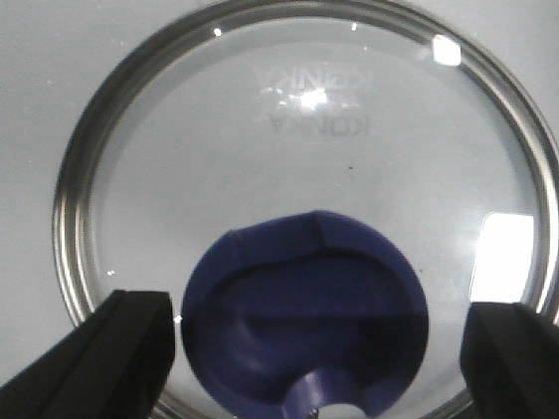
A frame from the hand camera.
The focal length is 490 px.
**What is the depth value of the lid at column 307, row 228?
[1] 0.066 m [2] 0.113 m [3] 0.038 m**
2

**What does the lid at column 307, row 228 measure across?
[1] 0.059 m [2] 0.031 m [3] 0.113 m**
1

